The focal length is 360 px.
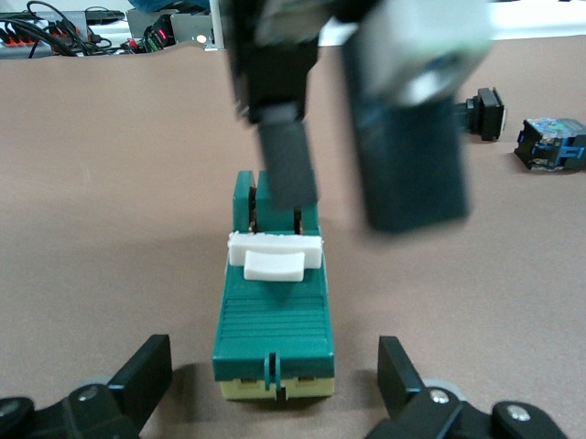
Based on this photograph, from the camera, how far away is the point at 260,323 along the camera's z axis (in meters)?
0.132

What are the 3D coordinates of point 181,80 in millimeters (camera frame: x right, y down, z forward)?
(-156, -195, 483)

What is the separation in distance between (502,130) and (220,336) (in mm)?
307

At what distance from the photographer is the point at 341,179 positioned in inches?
10.66

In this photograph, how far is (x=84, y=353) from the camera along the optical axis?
0.157 m

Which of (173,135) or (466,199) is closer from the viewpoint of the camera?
(466,199)

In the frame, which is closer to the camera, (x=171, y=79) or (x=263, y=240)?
(x=263, y=240)

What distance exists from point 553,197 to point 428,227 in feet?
0.666

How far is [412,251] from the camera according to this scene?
0.205 meters

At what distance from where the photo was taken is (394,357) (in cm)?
13.0

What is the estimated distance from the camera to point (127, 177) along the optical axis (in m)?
0.280

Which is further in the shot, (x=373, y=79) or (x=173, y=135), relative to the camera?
(x=173, y=135)

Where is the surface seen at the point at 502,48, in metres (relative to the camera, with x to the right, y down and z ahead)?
(0.349, -0.295, 0.594)

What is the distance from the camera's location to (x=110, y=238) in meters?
0.221

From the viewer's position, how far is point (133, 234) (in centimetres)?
22.3

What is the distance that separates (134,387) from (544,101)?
0.471 metres

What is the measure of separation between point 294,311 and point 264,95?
0.084 meters

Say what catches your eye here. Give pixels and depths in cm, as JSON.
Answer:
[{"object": "load switch", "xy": [275, 310], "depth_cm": 13.7}]
